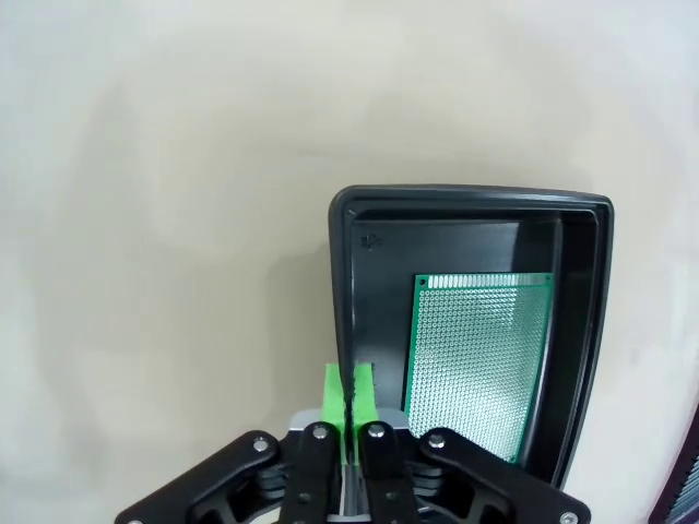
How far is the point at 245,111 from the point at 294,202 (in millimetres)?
45

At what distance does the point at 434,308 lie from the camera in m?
0.165

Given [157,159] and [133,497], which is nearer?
[157,159]

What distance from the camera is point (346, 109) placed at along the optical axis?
16.1 cm

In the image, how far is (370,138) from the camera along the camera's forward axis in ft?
0.540

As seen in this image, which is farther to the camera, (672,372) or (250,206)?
(672,372)

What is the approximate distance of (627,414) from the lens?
0.221 metres

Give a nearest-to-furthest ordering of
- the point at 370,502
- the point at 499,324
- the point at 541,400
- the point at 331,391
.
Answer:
1. the point at 370,502
2. the point at 331,391
3. the point at 499,324
4. the point at 541,400

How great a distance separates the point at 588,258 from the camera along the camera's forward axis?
16.0 centimetres

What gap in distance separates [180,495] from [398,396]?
0.376 feet

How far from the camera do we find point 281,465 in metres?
0.094

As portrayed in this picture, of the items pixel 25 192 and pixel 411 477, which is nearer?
pixel 411 477

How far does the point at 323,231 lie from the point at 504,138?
0.319 ft

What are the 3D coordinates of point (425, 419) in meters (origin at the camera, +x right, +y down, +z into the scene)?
(0.036, 0.072, 0.175)

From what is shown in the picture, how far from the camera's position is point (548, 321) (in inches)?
7.39

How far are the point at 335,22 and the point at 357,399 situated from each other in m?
0.156

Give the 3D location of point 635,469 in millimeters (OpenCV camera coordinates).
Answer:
(243, 173, 239)

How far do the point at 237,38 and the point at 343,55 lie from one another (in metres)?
0.048

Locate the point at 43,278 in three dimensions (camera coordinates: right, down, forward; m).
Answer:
(-0.152, 0.006, 0.153)

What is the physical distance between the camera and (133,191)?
0.154 meters

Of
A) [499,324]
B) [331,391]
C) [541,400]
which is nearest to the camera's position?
[331,391]

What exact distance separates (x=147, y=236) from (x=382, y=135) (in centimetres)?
11.3

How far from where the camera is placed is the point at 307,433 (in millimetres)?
106
